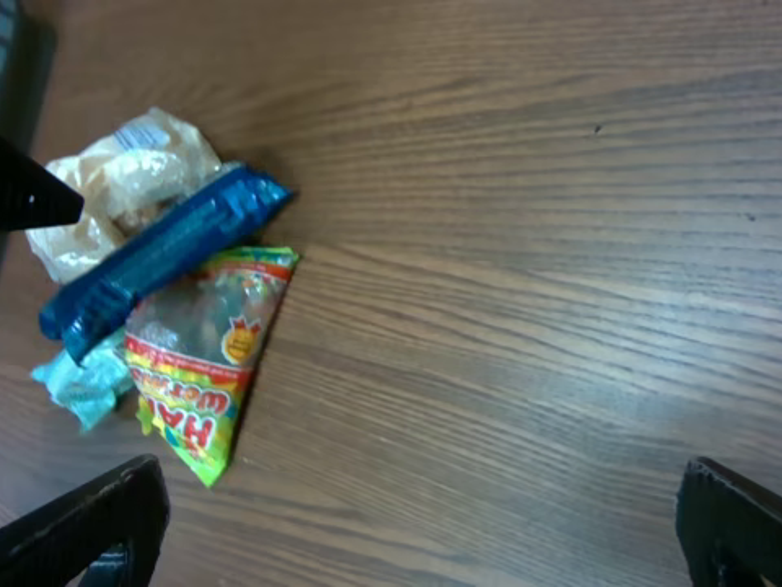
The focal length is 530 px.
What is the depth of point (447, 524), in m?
0.299
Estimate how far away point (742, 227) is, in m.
0.258
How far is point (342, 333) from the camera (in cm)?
35.0
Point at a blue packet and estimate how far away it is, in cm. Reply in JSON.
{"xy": [233, 206], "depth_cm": 36.5}
